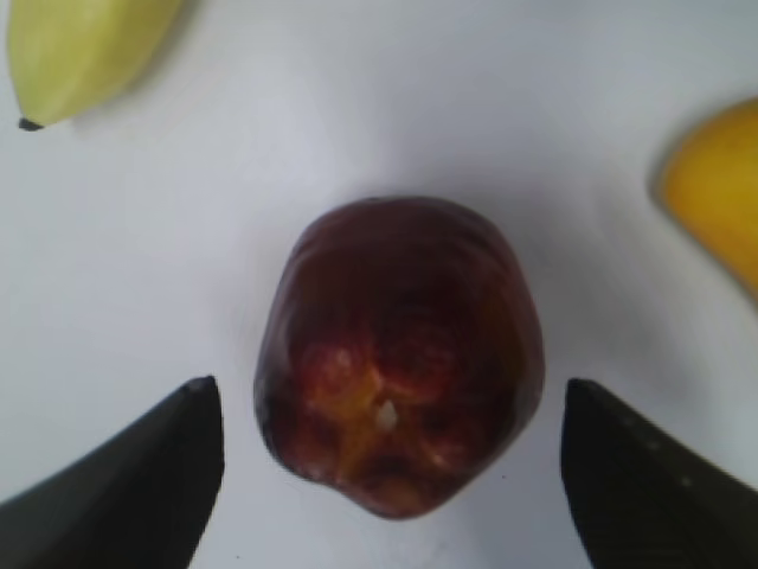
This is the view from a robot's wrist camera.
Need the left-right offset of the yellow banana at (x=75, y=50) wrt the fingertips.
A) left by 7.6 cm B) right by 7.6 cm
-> A
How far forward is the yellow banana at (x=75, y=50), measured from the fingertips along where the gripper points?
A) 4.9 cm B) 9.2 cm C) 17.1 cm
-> A
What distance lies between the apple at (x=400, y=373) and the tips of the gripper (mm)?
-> 16 mm.
